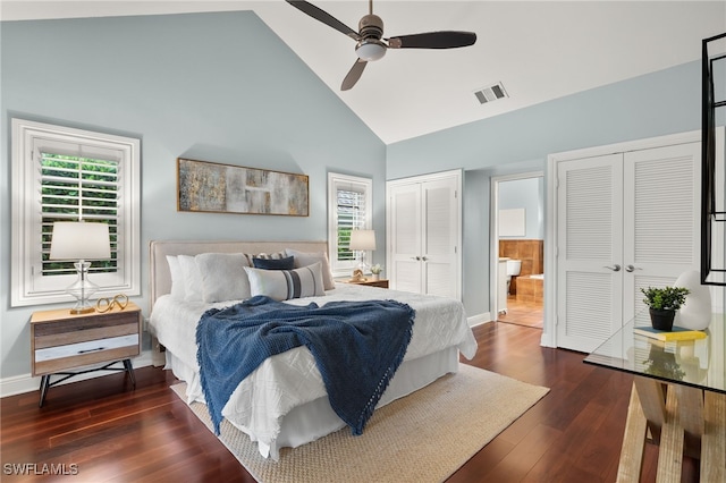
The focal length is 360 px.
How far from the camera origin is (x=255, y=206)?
169 inches

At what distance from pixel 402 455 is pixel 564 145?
354 centimetres

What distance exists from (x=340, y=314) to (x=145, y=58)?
3089 mm

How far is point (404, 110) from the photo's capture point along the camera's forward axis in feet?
16.4

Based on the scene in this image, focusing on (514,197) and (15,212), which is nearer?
(15,212)

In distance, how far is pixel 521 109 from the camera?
14.0 ft

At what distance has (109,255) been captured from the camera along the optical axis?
285 cm

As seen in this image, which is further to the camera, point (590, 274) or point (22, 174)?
point (590, 274)

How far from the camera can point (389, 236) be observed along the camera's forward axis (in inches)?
228

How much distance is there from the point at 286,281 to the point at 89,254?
152 centimetres

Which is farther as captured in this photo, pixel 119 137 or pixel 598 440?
pixel 119 137

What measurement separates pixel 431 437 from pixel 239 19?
451cm

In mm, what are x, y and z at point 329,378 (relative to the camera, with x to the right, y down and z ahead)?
(-189, 773, 2055)

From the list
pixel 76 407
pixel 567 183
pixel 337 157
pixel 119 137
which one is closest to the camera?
pixel 76 407

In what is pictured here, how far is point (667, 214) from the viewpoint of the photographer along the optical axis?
131 inches

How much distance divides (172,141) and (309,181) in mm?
1687

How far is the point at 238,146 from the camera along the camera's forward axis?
13.7 ft

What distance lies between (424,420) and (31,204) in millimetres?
3444

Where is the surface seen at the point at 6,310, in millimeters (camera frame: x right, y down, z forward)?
(-2776, 534, 2826)

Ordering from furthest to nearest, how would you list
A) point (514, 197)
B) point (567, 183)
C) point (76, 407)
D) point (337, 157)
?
point (514, 197) → point (337, 157) → point (567, 183) → point (76, 407)

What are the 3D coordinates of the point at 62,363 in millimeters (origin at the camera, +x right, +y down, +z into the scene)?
(-2230, 906, 2699)

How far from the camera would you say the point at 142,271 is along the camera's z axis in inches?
137

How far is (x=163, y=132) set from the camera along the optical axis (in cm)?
359
